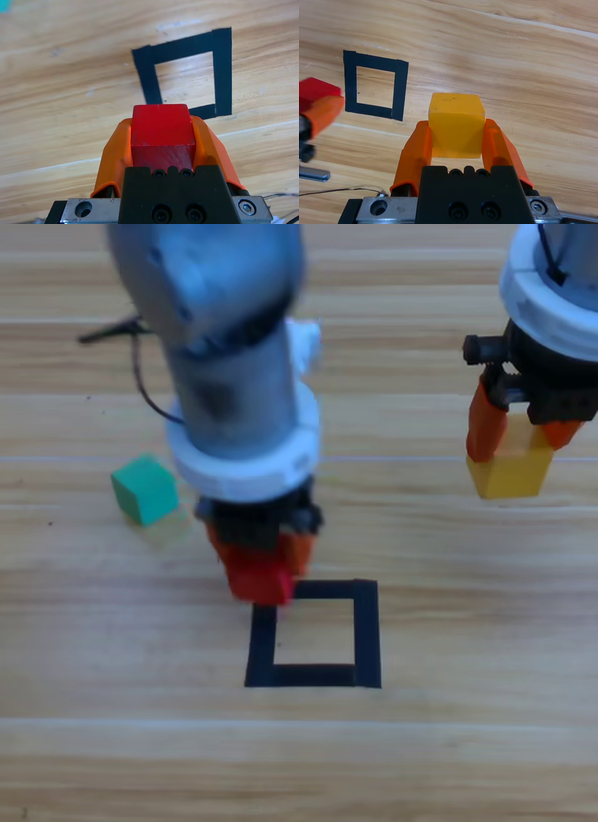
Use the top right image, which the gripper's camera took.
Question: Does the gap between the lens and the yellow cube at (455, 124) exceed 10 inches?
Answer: No.

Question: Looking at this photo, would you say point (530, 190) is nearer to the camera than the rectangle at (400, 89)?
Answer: Yes.

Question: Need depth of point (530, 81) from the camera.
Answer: ~11.3 inches.

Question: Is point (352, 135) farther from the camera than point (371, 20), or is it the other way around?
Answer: Point (352, 135).

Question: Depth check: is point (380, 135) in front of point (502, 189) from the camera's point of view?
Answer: No.

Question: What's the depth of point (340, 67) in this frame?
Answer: ~11.5 inches.

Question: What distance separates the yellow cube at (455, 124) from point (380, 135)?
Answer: ~9.6 inches.

